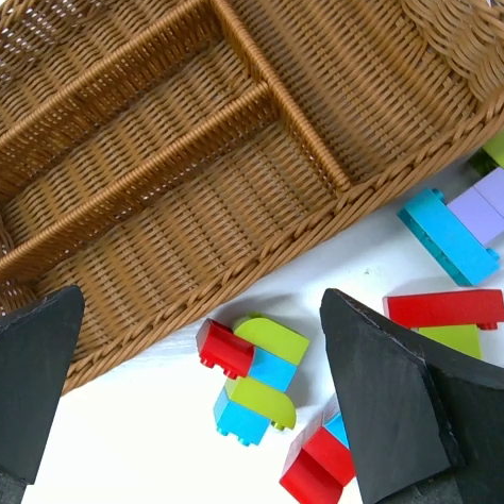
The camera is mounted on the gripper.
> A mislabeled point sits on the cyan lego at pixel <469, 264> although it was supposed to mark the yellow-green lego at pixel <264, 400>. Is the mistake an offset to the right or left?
right
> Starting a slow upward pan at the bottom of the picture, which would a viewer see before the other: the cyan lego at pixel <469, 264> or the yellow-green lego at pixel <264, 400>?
the yellow-green lego
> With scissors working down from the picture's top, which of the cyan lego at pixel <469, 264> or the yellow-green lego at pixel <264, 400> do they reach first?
the cyan lego
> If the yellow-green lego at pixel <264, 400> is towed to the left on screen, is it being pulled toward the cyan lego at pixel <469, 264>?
no
